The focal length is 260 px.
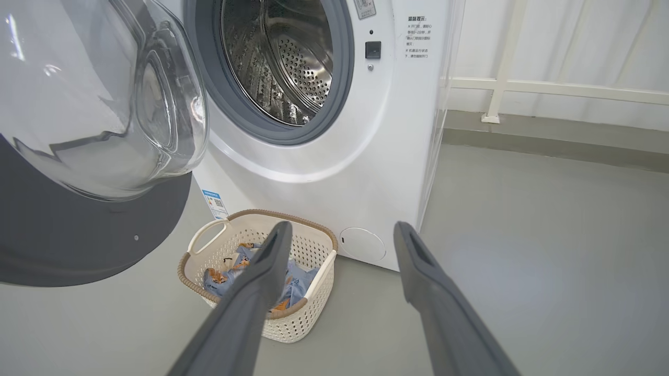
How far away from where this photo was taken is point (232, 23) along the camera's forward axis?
1.839 feet

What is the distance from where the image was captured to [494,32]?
93.6 cm

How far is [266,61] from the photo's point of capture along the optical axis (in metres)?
0.747

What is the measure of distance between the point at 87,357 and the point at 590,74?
1.641 meters

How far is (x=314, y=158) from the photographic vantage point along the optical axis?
0.500 meters

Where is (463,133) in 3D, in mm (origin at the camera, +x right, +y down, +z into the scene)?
(538, -217, 1060)

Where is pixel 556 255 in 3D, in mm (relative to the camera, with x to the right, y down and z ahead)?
(528, 161, 593)

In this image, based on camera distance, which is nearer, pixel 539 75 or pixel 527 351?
pixel 527 351

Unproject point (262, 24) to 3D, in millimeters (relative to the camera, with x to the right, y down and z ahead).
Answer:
(-191, -449, 709)

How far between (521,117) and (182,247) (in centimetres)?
138.9

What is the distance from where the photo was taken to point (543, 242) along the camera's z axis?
2.059 ft

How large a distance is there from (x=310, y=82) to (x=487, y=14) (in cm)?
72.8

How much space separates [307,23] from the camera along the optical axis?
68.8cm

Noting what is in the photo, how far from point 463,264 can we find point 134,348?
0.707m

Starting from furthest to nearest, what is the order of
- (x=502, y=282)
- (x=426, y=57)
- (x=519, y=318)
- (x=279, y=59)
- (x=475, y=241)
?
(x=279, y=59)
(x=475, y=241)
(x=502, y=282)
(x=519, y=318)
(x=426, y=57)

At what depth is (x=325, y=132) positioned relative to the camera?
0.458m

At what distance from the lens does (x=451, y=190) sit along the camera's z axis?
0.834 metres

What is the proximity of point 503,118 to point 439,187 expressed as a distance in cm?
57.1

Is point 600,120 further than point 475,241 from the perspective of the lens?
Yes

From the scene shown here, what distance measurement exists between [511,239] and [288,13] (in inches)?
32.64

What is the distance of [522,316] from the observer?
1.576ft

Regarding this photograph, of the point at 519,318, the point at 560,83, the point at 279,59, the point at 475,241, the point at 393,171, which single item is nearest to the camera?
the point at 393,171

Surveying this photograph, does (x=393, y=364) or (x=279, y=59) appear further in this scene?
(x=279, y=59)
